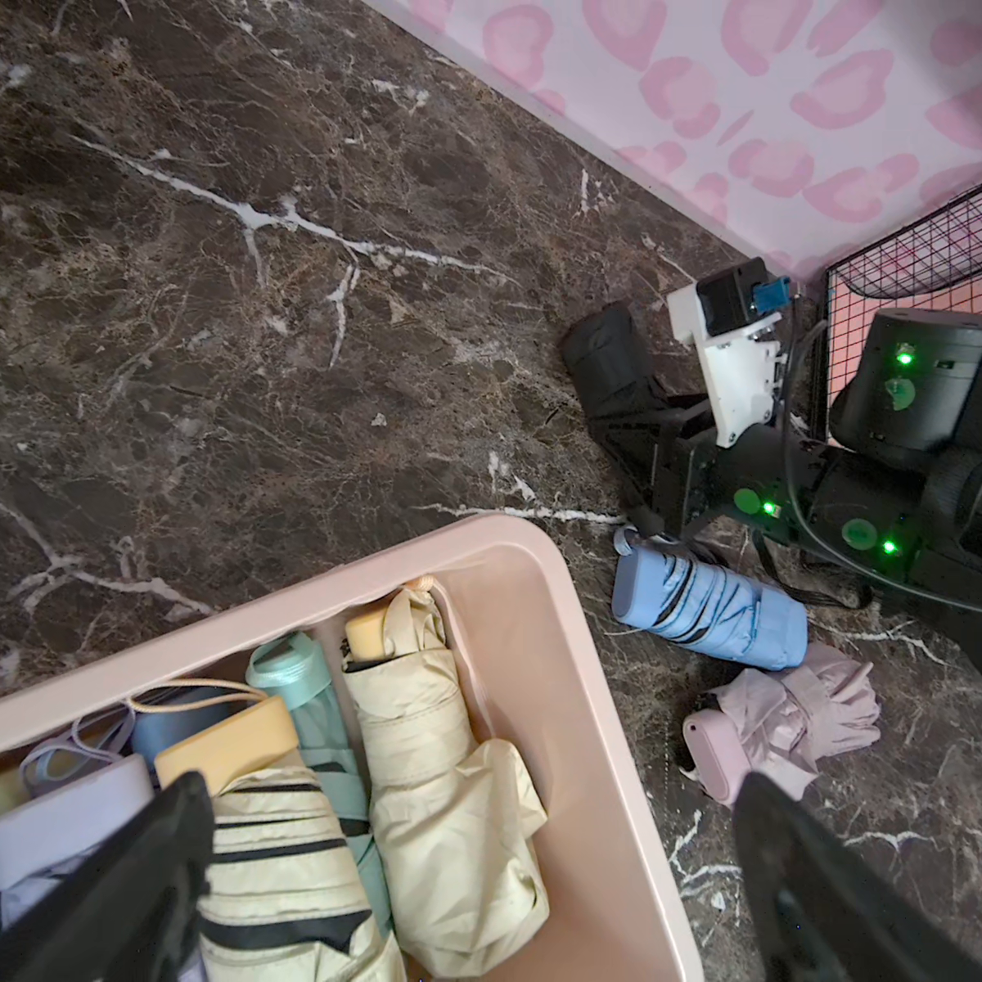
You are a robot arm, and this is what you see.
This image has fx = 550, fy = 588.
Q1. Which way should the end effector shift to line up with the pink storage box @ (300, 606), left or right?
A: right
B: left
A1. B

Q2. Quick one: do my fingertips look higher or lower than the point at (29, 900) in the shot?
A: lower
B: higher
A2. B

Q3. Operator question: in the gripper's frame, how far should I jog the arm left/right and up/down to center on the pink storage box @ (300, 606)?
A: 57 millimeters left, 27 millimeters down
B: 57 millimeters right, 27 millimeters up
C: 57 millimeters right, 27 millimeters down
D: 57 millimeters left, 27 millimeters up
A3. A

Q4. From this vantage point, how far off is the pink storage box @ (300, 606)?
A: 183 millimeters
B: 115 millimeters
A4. A

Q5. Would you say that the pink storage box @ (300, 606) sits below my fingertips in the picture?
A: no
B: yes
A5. A

